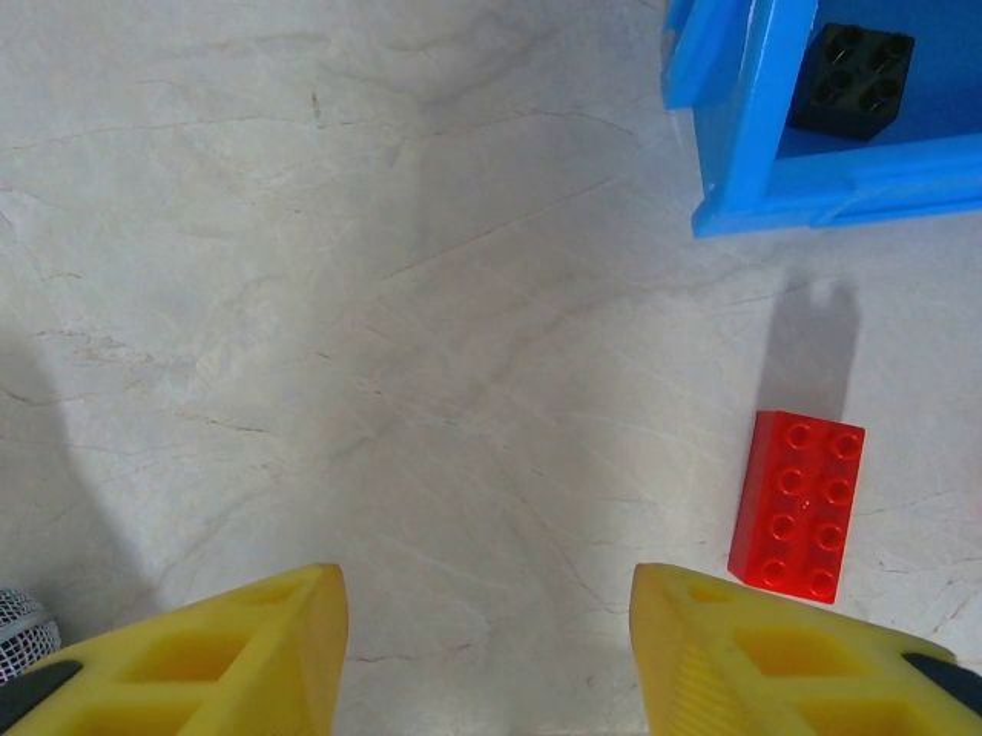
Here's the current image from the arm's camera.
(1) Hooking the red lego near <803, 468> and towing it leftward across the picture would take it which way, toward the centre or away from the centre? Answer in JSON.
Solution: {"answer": "toward the centre"}
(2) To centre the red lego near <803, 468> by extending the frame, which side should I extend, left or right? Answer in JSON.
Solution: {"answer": "right"}
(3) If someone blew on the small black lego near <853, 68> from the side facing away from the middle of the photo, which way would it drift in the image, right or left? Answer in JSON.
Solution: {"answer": "left"}
